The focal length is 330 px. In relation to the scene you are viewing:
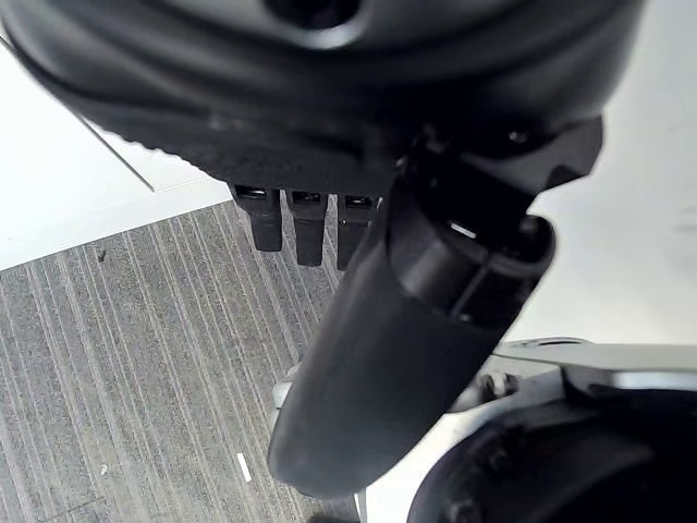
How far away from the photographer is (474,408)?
0.272 ft

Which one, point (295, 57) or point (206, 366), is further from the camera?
point (206, 366)

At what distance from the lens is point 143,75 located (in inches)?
1.83

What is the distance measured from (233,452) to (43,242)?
469 mm

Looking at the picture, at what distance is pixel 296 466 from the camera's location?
0.082 meters

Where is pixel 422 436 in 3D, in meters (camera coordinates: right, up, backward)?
(0.012, -0.034, -0.068)

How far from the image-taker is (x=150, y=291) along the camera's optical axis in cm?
58.3

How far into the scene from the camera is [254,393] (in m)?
0.584

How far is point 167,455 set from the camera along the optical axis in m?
0.551

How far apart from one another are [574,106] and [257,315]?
606 millimetres

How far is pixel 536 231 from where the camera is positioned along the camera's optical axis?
2.19 inches

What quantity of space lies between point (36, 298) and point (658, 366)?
0.785 metres

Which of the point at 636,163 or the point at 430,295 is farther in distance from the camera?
the point at 636,163

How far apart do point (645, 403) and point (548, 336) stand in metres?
0.349

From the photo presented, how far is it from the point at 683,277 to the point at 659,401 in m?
0.201

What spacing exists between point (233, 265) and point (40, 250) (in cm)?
30.8

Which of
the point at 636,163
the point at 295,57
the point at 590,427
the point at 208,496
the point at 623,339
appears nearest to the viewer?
the point at 295,57

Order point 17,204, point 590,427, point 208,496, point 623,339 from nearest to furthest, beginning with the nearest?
point 590,427
point 623,339
point 17,204
point 208,496

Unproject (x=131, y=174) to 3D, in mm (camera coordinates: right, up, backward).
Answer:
(-343, 145, -489)

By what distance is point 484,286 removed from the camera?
0.050m

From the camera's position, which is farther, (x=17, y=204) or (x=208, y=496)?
(x=208, y=496)

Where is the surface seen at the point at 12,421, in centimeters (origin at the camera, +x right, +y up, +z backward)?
(-57.0, -24.0, -52.4)

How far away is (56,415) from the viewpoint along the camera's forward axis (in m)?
0.535
